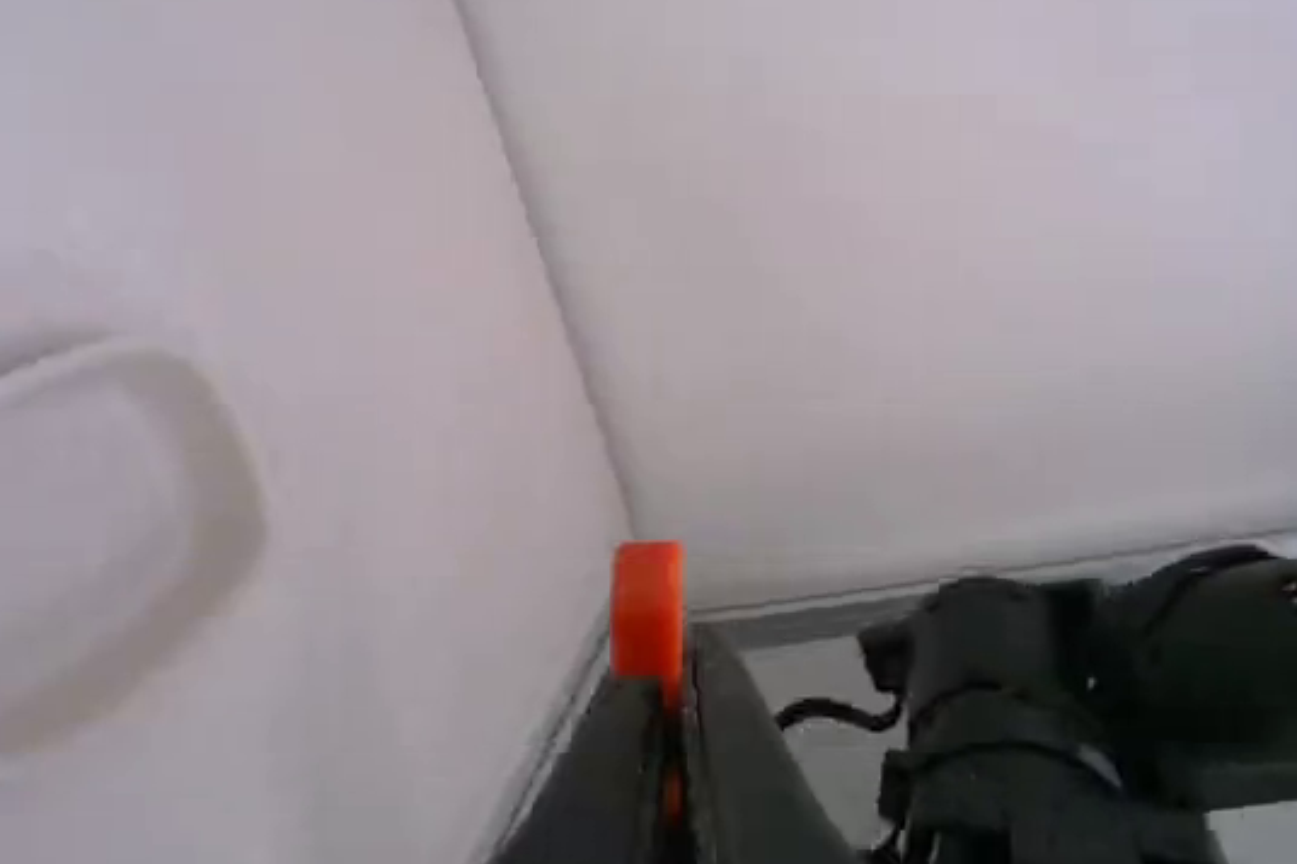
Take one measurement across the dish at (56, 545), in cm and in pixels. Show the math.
Real span ~ 15.8 cm
Edge pixels: (68, 352), (68, 732)
Apparent span = 732 - 352 = 380 px
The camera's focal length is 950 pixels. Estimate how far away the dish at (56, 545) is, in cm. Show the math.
Distance = focal length * real span / apparent span = 950 * 15.8 / 380 = 39.5 cm
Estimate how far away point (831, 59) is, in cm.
85.2
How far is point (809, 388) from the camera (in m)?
0.95
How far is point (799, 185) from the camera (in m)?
0.89
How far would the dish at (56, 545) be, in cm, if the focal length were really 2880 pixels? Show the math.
Distance = focal length * real span / apparent span = 2880 * 15.8 / 380 = 119.7 cm
